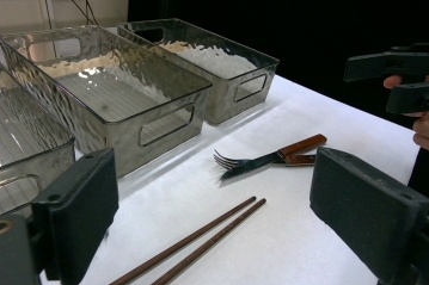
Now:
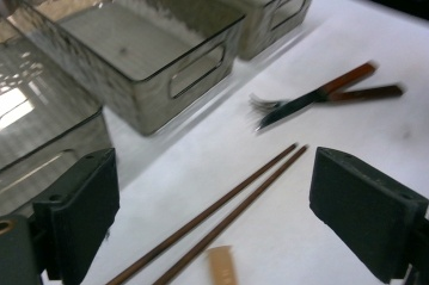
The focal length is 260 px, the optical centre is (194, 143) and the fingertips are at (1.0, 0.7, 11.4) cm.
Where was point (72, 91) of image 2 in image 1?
[48, 128]
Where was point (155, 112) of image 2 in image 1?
[125, 157]
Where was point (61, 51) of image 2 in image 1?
[47, 99]
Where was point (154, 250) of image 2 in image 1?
out of view
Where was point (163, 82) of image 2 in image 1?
[134, 129]
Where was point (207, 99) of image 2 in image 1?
[175, 153]
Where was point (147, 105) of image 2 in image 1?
[117, 148]
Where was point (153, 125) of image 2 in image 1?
[121, 170]
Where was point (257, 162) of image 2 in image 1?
[218, 211]
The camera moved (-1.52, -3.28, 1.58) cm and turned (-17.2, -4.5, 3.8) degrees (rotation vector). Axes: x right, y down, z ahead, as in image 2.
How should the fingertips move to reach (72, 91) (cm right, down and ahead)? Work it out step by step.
Same point in image 1: (48, 128)
Lens distortion: small
With the camera's turn undone = (48, 128) rotated by (17.2, 4.5, -3.8) degrees = (63, 58)
Shift in y = 58 - 91 = -33 px
Pixels from centre = 58 - 143 = -85 px
Depth = (focal length * move down - pixels from centre * move ahead) / shift = (260 * (-3.28) - (-85) * 1.58) / (-33) = (-852.8 - (-134.3)) / (-33) = -718.5 / (-33) = 21.8 cm
Right of the camera = (x - centre x) * depth / focal length = (72 - 194) * 21.8 / 260 = -10.2 cm
Down from the camera = (y - centre y) * depth / focal length = (91 - 143) * 21.8 / 260 = -4.4 cm
From the fingertips = (right, down, depth) - fingertips = (-10.2, -4.4, 21.8) - (1.0, 0.7, 11.4) = (-11.2, -5.1, 10.4) cm
Between the fingers? no
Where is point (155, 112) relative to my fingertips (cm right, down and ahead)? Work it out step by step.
Same point in image 1: (125, 157)
Lens distortion: small
With the camera's turn undone = (125, 157) rotated by (17.2, 4.5, -3.8) degrees = (144, 82)
Shift in y = 82 - 112 = -30 px
Pixels from centre = 82 - 143 = -61 px
Depth = (focal length * move down - pixels from centre * move ahead) / shift = (260 * (-3.28) - (-61) * 1.58) / (-30) = (-852.8 - (-96.38)) / (-30) = -756.42 / (-30) = 25.2 cm
Right of the camera = (x - centre x) * depth / focal length = (155 - 194) * 25.2 / 260 = -3.8 cm
Down from the camera = (y - centre y) * depth / focal length = (112 - 143) * 25.2 / 260 = -3.0 cm
From the fingertips = (right, down, depth) - fingertips = (-3.8, -3.0, 25.2) - (1.0, 0.7, 11.4) = (-4.8, -3.7, 13.8) cm
Between the fingers? no
